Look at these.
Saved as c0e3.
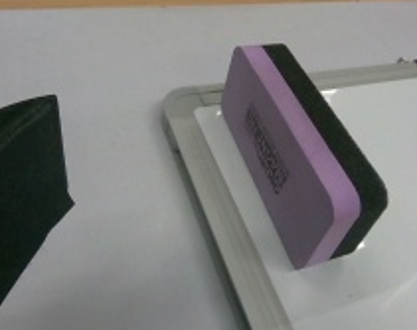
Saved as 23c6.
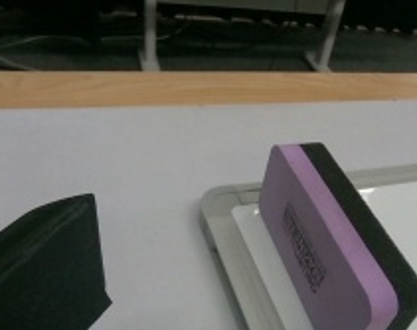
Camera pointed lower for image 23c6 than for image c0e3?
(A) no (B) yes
A

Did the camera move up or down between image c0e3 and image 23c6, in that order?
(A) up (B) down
A

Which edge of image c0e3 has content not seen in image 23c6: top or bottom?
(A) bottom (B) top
A

